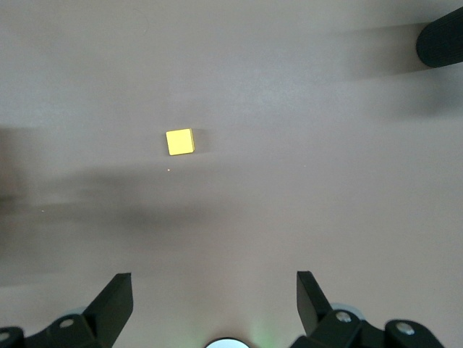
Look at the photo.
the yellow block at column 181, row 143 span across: 53mm
